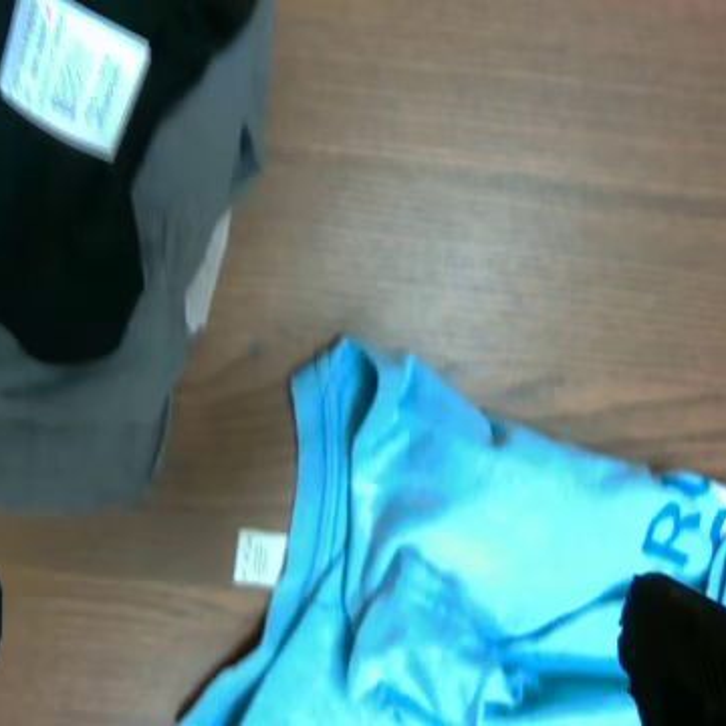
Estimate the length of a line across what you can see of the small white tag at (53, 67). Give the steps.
True span: about 3.1 cm
Opposite edges: (4, 49), (136, 97)
Span in pixels = sqrt((136 - 4)^2 + (97 - 49)^2) = 140 px
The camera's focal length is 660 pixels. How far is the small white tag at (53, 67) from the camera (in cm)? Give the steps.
Distance from the camera = focal length * true span / span in pixels = 660 * 3.1 / 140 = 14.6 cm
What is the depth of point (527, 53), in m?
0.300
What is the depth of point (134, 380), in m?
0.231
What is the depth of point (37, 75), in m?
0.143
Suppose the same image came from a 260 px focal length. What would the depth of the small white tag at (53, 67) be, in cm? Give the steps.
Distance from the camera = focal length * true span / span in pixels = 260 * 3.1 / 140 = 5.8 cm
